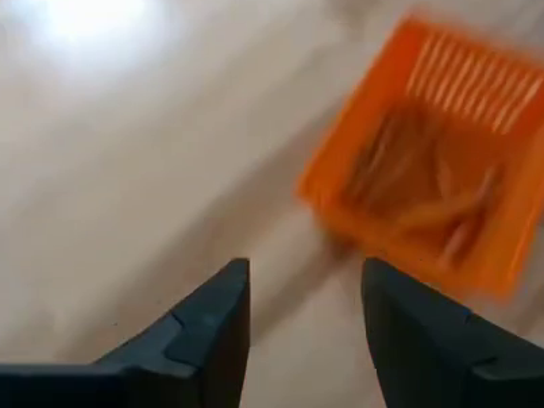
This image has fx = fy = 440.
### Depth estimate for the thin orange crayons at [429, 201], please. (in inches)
Around 10.9 inches

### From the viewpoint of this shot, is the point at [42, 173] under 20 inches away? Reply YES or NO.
YES

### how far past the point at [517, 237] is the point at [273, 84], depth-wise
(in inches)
Around 4.4 inches

